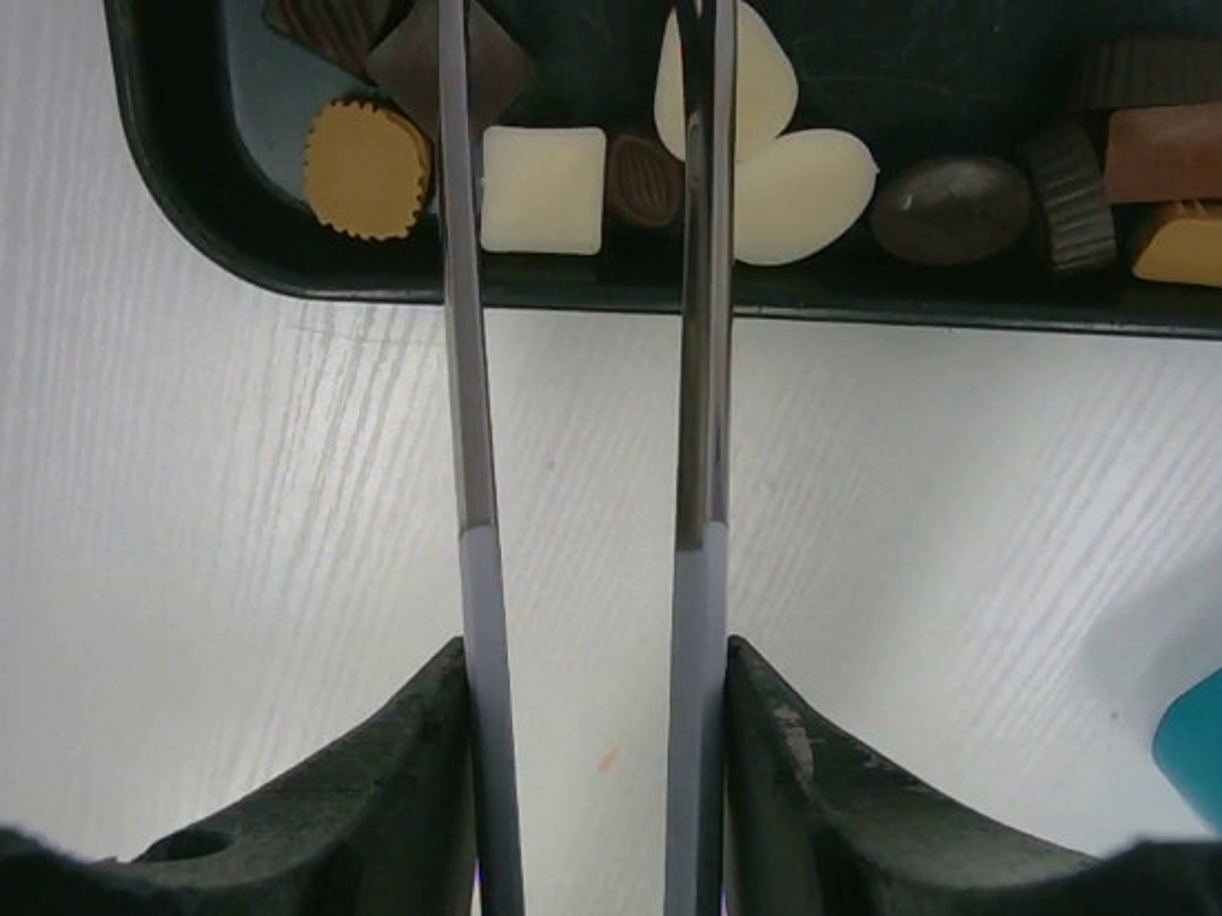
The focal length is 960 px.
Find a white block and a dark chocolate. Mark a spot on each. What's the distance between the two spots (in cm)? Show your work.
White block: pixel (540, 194), depth ≈ 21.5 cm
Dark chocolate: pixel (404, 65), depth ≈ 20.2 cm
Offset across the image ≈ 3.6 cm
Depth offset = 21.5 - 20.2 = 1.3 cm
Total distance = √(offset across the image² + depth offset²) = √(3.6² + 1.3²) = 3.8 cm
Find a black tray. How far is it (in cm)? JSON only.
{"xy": [925, 72], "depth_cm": 22.5}
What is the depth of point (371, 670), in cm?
28.7
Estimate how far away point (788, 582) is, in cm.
28.3
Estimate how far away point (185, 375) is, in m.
0.25
